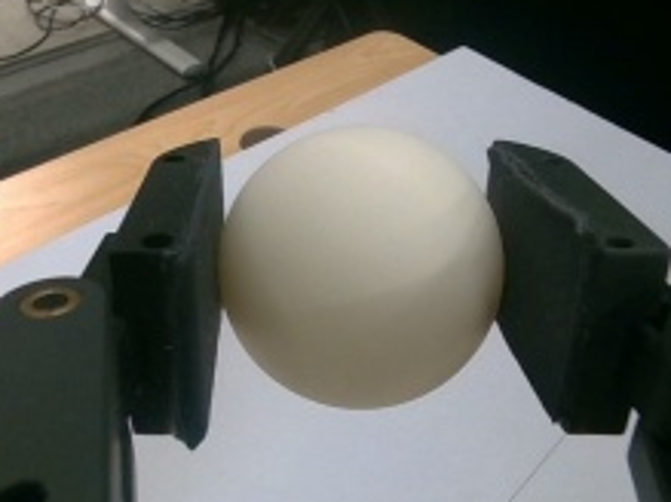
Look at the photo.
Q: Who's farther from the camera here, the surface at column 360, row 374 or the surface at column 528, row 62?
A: surface at column 528, row 62
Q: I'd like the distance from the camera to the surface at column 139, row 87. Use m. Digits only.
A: 1.82
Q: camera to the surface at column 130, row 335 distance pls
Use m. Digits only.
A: 0.08
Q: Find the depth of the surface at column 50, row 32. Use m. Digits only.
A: 1.99
